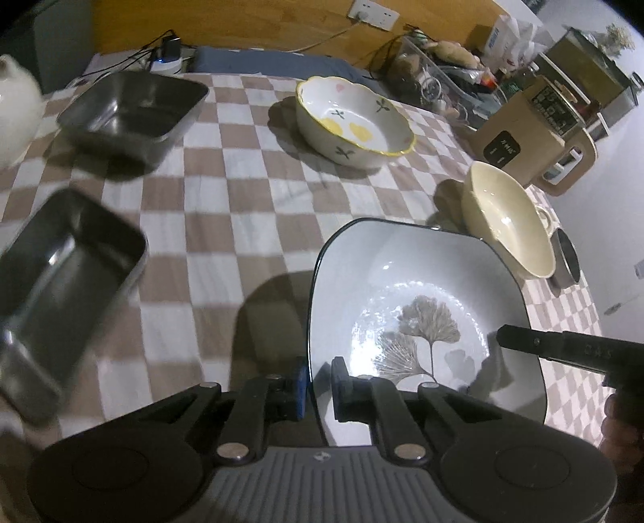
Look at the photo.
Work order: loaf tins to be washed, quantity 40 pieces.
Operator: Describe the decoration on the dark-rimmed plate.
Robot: It has grey, fan-shaped leaves on thin stems.
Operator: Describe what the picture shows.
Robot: A black gripper reaches over a checkered tablecloth holding metal loaf tins, bowls, a dark-rimmed plate and a beige kettle, with a cluttered bin behind them.
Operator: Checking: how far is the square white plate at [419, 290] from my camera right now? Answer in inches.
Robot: Somewhere near 8.3 inches.
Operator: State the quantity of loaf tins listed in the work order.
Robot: The work order lists 40 pieces.
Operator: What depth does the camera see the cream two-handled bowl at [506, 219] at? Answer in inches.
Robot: Around 15.4 inches.
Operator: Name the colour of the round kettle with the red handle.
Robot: The kettle is beige, handle included.
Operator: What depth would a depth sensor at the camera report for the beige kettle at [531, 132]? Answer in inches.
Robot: Around 14.0 inches.
